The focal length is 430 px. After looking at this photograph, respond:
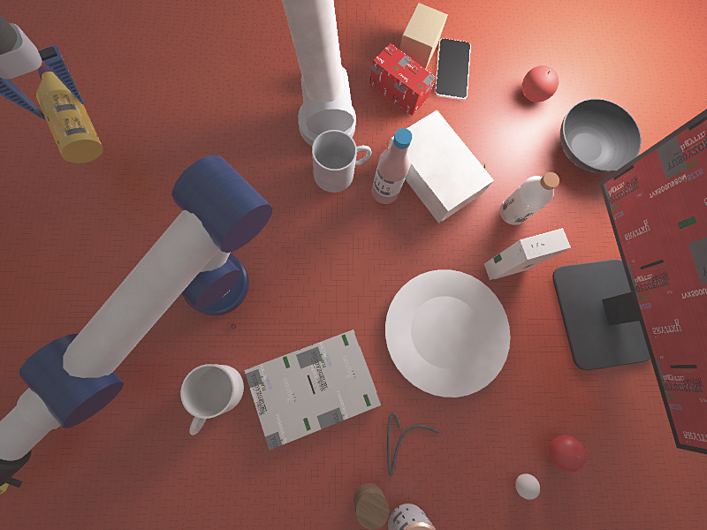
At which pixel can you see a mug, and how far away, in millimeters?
[336,156], 960 millimeters

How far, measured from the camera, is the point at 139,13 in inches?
40.14

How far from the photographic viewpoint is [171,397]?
2.700 ft

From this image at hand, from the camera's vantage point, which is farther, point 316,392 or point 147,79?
point 147,79

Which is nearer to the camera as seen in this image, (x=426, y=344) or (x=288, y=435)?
(x=288, y=435)

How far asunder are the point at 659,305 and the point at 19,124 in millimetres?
1318

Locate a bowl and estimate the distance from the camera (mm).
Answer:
[599,135], 1014 mm

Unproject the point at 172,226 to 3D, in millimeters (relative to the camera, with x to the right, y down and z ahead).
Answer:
(-258, -55, 617)

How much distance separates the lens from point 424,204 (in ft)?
3.111

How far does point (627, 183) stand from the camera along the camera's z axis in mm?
787

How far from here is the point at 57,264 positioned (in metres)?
0.869

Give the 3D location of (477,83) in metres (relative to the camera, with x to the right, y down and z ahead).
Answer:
(0.297, -0.434, 1.033)

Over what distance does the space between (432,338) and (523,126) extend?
0.547m

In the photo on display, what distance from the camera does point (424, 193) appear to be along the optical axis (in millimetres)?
915

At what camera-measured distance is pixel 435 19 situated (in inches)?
37.88

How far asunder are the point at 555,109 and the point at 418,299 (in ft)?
1.904

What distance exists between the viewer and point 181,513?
778 millimetres

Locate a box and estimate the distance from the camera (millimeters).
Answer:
(443, 168), 893 millimeters

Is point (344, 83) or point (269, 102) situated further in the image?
point (269, 102)

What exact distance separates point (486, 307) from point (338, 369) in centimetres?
32.9
